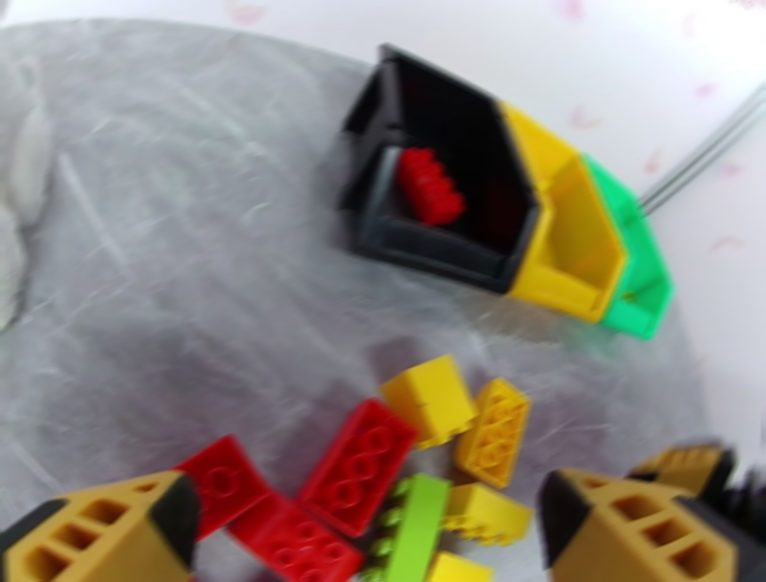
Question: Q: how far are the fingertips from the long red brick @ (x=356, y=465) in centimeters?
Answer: 9.8

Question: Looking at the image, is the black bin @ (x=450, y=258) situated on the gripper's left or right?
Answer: right

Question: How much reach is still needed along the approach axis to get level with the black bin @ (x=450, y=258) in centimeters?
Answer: 17.8

